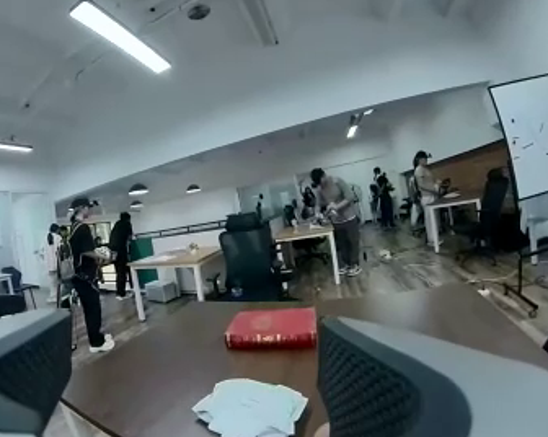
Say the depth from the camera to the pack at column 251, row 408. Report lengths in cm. 44.4 cm
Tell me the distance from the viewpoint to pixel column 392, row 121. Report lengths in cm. 573.3 cm
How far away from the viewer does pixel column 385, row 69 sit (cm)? 301.4 cm
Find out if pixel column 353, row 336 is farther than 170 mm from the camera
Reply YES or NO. NO
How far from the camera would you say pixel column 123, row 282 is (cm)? 384.7 cm
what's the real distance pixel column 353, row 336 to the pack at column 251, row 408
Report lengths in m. 0.499 m
